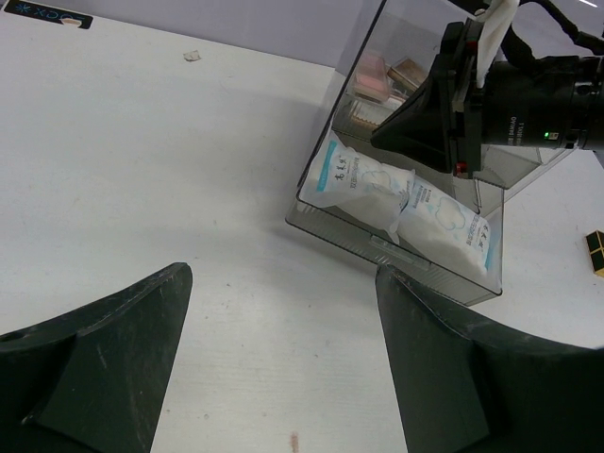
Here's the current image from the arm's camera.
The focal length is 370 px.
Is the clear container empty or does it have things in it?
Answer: It has several things in it, including white packets.
the depth at the spot at (388,199) (inches)? Roughly is fine. Write numbers in words.
Answer: sixteen inches
Verify: the spot at (148,152) has smaller depth from the camera than the spot at (306,362). Return a boolean.
Answer: false
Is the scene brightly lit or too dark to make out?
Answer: The scene is well lit and easy to make out.
What's the camera's distance to the small scrap near (192,56) (inches)? Roughly is fine. Write numbers in words.
Answer: twenty-three inches
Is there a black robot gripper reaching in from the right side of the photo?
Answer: Yes, there is.
